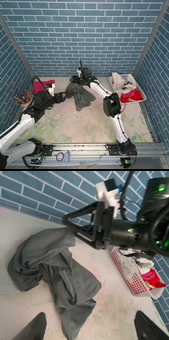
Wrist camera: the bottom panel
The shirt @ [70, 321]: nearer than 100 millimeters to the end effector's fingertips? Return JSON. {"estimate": false}
